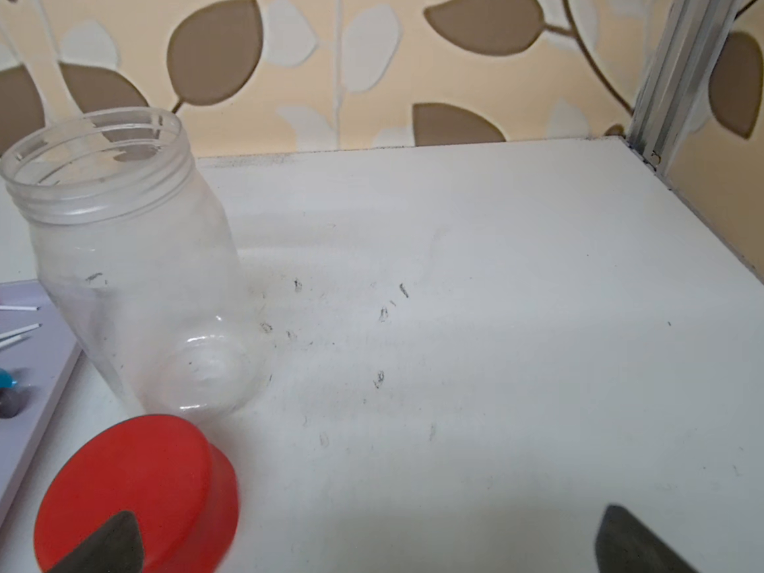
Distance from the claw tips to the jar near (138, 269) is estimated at 0.12 m.
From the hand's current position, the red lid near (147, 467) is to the left.
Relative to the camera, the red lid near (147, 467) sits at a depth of 0.18 m.
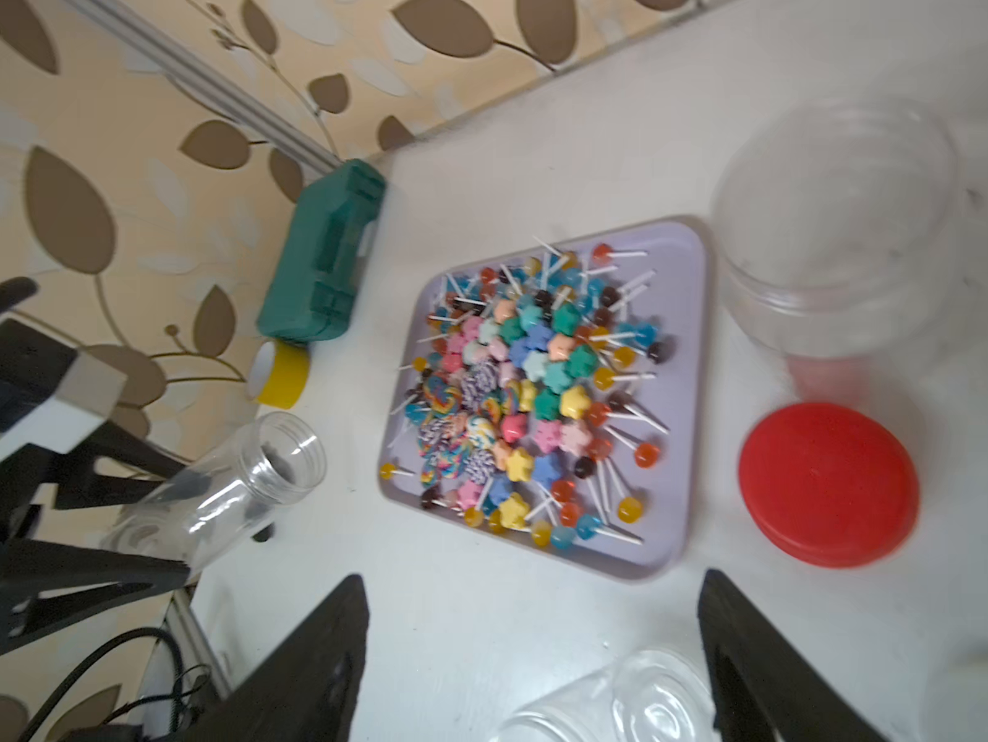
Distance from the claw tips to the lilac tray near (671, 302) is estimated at 0.22 m.
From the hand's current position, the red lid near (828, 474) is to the right.
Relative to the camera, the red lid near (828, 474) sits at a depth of 0.17 m.
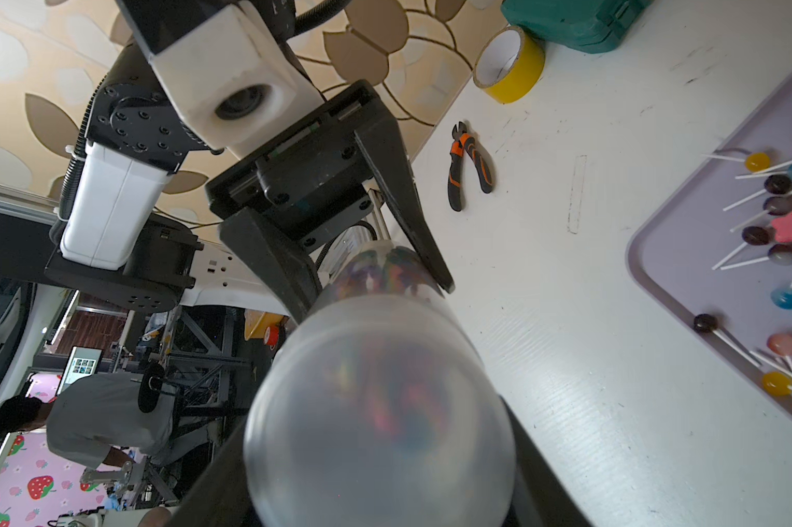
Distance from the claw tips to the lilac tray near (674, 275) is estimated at 0.34 m.
